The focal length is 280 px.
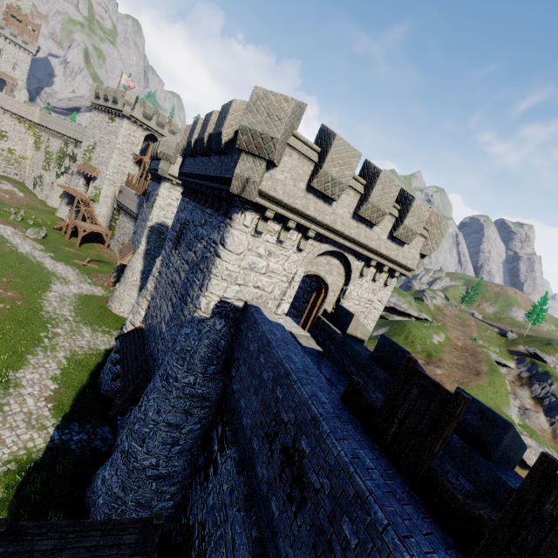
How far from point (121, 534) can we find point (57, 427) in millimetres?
8779

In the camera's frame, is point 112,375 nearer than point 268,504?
No

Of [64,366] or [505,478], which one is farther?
[64,366]

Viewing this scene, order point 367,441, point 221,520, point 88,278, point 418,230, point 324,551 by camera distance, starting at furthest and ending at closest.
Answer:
point 88,278, point 418,230, point 221,520, point 367,441, point 324,551

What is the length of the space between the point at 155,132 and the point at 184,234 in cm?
4186

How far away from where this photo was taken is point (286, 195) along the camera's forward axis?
9594mm

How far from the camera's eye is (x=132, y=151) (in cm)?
4516

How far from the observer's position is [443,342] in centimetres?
4844

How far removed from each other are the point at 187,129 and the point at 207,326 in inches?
501

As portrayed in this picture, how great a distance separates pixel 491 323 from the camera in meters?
67.5

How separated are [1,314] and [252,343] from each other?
887 inches

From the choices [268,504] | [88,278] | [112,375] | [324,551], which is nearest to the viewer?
[324,551]

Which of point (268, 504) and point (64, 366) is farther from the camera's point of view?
point (64, 366)

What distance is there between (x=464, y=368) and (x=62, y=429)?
4717cm

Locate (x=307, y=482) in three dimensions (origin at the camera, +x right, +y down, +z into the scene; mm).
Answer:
(505, 3626, 4969)

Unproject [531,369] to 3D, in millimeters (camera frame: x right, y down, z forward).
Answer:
(43510, 15555, 48094)

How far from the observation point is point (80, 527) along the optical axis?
26.0 ft

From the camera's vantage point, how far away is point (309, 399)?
18.6 feet

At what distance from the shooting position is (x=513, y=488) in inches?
219

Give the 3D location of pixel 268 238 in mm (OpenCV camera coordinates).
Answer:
(-405, -1508, 10375)

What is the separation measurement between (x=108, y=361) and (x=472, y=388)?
135 ft

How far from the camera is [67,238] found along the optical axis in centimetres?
4072

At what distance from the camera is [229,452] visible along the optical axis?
9094 mm
